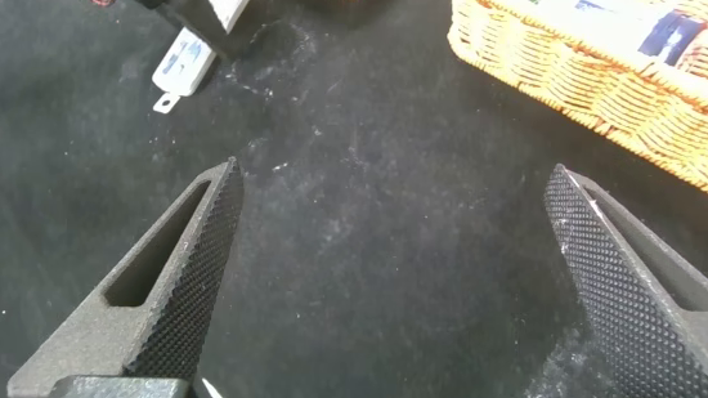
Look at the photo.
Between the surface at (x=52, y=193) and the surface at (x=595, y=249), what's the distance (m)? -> 0.387
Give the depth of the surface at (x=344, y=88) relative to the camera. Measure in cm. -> 31.1
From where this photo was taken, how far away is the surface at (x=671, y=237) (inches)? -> 8.7
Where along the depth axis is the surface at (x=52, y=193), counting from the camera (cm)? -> 33.9
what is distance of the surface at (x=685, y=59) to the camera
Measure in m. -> 0.212
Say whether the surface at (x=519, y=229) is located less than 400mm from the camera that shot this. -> yes
